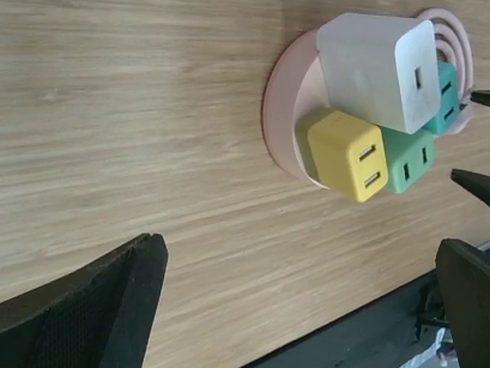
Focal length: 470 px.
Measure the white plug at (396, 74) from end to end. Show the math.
Physical span ≈ 6.3 cm
Endpoints: (322, 68), (437, 78)
Apparent span = sqrt((437 - 322)^2 + (78 - 68)^2) = 115 px
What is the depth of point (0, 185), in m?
0.200
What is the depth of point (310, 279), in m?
0.368
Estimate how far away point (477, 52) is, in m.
0.427
